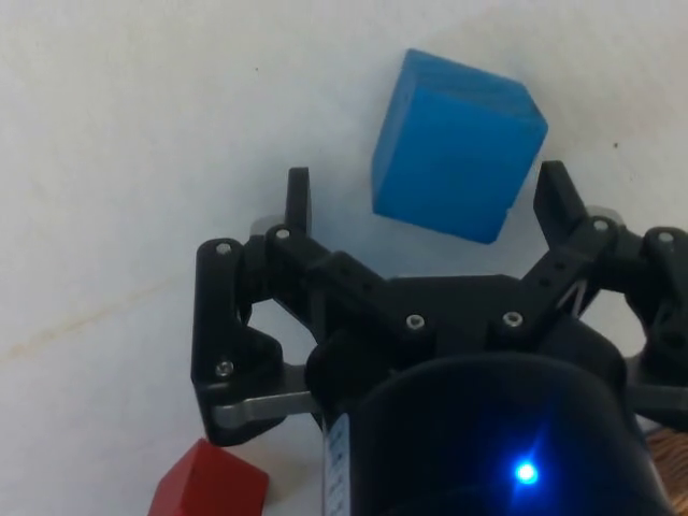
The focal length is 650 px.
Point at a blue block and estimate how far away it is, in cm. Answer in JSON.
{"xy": [464, 129], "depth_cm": 21.5}
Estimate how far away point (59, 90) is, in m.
0.27
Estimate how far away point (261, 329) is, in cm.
33.2
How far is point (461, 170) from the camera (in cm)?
22.4
